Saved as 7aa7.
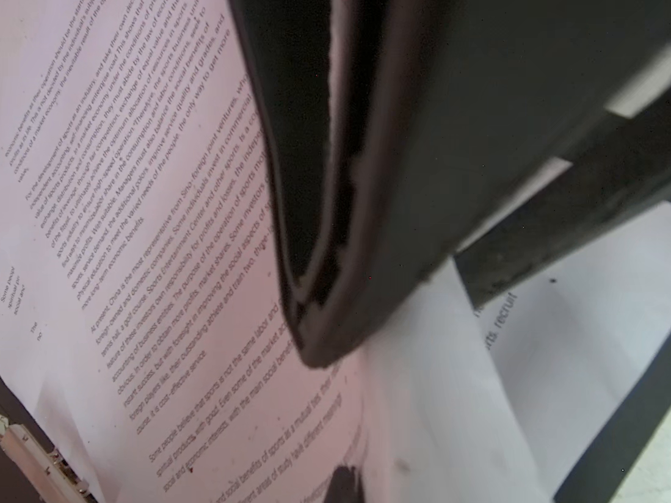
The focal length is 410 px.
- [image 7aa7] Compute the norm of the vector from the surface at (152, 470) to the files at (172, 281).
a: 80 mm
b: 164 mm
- a: 80 mm
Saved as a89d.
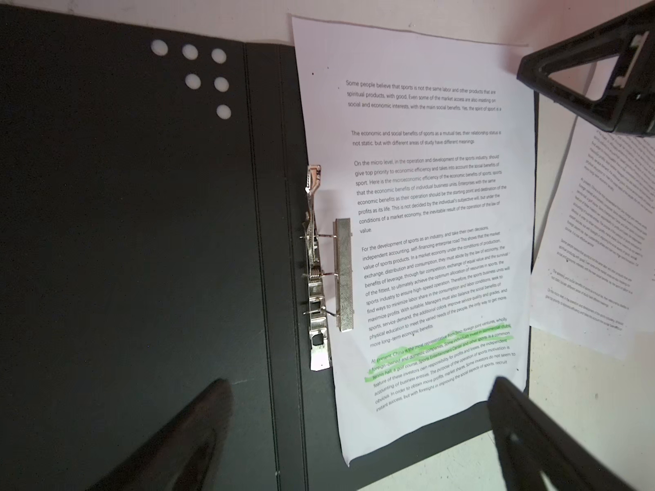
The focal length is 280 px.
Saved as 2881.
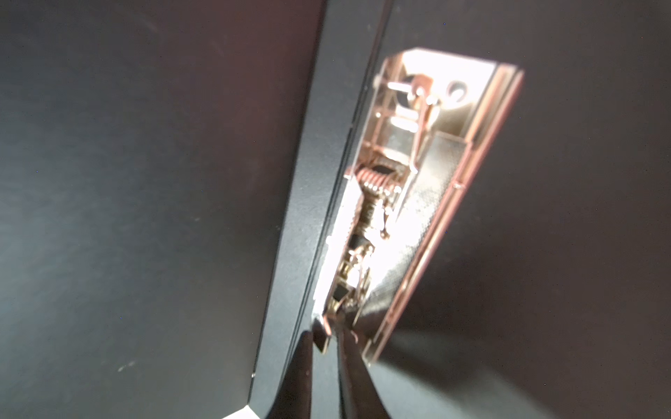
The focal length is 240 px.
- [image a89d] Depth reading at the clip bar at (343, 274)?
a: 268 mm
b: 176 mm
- b: 176 mm
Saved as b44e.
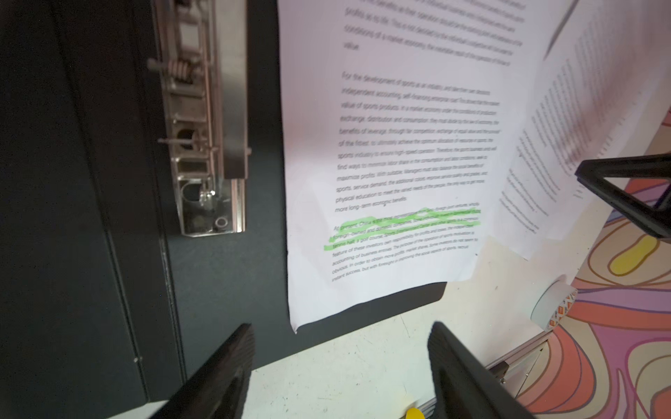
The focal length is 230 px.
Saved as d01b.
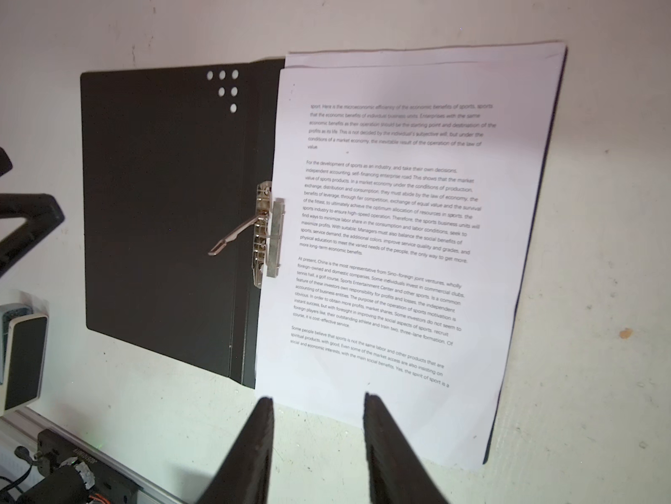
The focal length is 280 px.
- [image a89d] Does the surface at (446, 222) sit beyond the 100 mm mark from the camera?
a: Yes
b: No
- a: Yes
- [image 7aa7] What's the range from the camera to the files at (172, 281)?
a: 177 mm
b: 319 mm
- a: 177 mm
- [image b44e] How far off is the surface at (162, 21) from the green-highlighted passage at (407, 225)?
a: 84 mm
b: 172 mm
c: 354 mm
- b: 172 mm
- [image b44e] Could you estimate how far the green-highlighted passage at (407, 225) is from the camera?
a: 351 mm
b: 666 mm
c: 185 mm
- c: 185 mm
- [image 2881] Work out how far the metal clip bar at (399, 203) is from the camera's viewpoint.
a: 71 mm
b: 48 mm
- a: 71 mm
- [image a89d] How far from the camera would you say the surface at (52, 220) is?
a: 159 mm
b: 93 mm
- a: 159 mm
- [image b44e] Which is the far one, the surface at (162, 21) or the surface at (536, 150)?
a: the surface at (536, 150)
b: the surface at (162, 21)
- a: the surface at (536, 150)
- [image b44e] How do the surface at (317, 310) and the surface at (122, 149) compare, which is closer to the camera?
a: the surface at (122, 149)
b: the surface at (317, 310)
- a: the surface at (122, 149)
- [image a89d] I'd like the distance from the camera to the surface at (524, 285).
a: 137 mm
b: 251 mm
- b: 251 mm
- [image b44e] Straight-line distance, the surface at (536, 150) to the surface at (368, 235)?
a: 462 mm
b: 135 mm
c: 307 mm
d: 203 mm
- d: 203 mm
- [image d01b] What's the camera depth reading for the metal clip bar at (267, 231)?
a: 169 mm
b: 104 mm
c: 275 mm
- c: 275 mm
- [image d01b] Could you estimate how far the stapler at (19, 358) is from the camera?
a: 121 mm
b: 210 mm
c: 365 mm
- c: 365 mm
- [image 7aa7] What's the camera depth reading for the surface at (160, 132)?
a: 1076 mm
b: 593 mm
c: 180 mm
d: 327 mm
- c: 180 mm
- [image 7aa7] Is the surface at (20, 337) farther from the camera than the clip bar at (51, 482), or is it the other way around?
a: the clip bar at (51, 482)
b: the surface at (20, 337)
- b: the surface at (20, 337)
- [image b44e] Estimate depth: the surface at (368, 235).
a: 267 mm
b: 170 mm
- b: 170 mm
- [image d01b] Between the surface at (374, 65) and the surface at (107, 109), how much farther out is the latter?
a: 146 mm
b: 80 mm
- b: 80 mm
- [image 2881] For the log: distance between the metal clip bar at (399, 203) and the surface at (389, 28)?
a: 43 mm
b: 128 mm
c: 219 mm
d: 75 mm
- a: 43 mm
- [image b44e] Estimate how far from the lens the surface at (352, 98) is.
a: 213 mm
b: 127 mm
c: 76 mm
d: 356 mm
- b: 127 mm
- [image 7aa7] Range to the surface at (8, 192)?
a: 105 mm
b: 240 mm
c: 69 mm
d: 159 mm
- b: 240 mm
